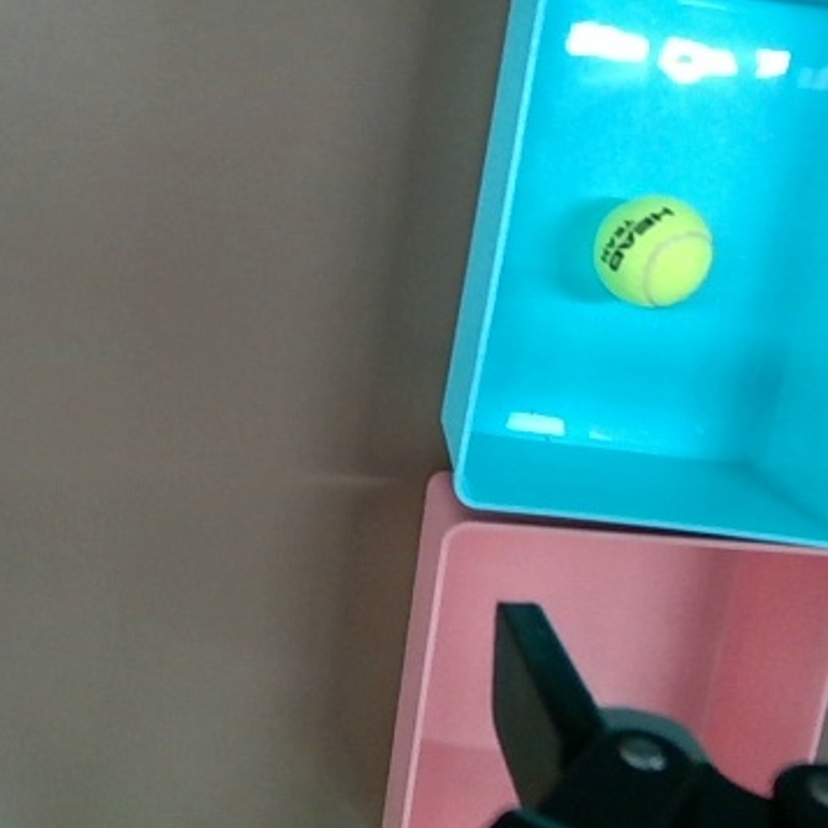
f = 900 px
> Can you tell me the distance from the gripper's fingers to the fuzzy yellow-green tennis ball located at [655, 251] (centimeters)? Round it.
The fingertips are 41 centimeters from the fuzzy yellow-green tennis ball located at [655, 251].
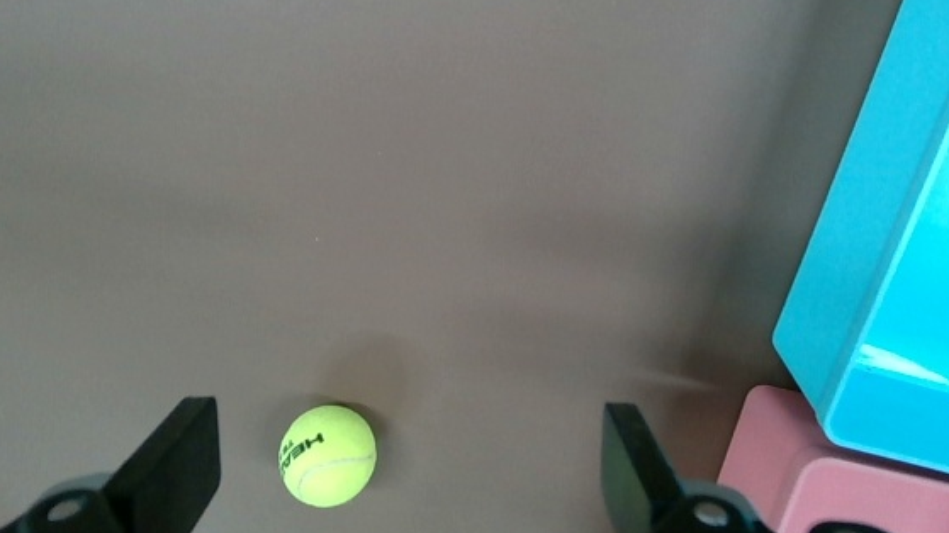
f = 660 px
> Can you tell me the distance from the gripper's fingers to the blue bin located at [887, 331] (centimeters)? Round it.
The fingertips are 42 centimeters from the blue bin located at [887, 331].
